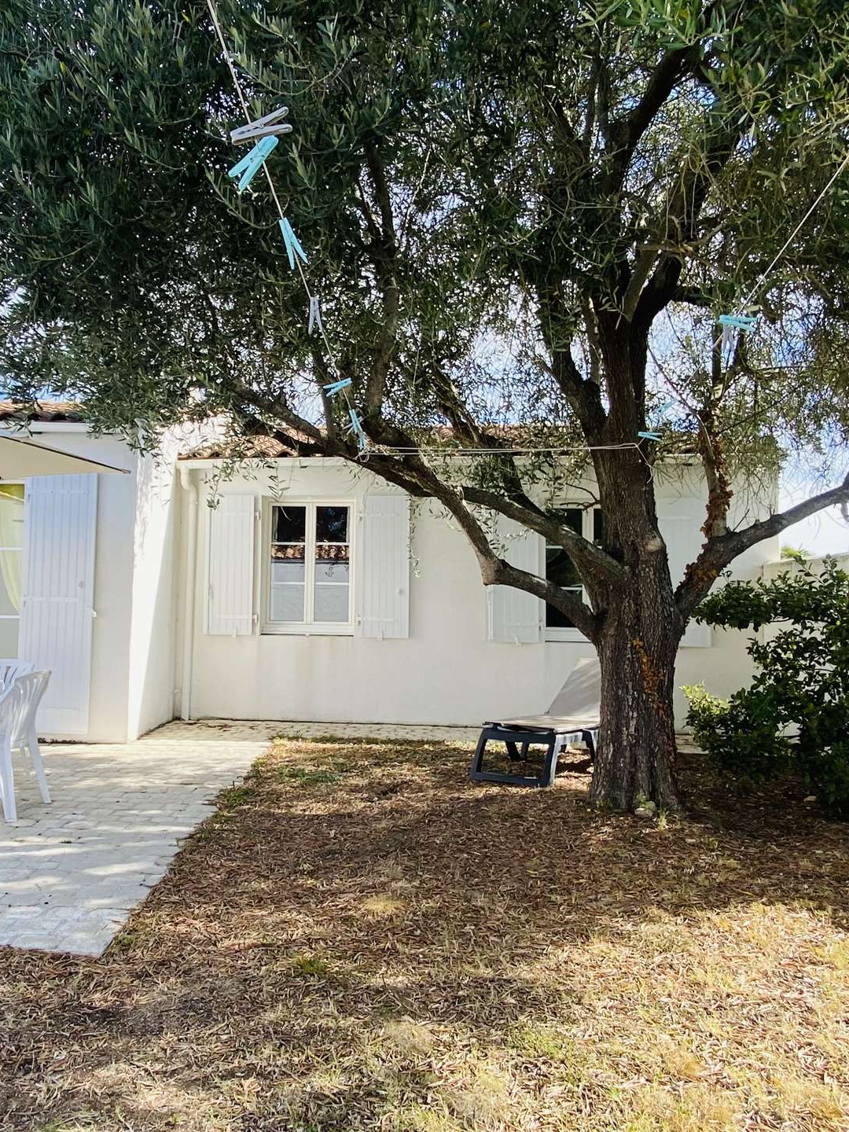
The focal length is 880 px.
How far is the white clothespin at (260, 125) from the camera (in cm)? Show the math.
Edges: (230, 139), (288, 112)
True span ≈ 23.9 cm
Span in pixels = √((288 - 230)² + (139 - 112)²) = 64 px
Distance from the camera = focal length · true span / span in pixels = 880 · 23.9 / 64 = 328.6 cm
